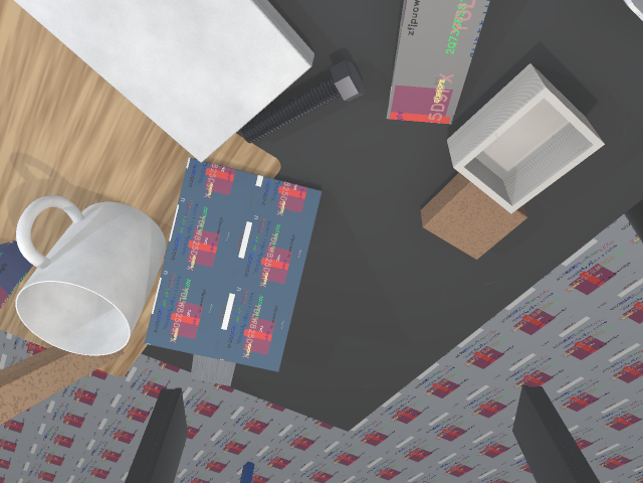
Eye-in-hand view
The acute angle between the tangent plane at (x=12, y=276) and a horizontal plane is 90 deg.
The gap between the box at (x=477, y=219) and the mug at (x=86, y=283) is 24.5 centimeters.
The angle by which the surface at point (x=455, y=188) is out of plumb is 1 deg.
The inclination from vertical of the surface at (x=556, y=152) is 0 deg.
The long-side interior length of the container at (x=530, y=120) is 7.0 centimeters.
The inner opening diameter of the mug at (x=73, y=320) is 9.0 centimeters.
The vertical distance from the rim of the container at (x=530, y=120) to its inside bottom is 3.6 centimeters.
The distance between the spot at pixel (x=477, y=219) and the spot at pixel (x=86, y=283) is 31.8 centimeters.
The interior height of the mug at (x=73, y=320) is 10.0 centimeters.
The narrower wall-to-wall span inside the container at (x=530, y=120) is 5.5 centimeters.
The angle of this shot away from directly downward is 40 deg.
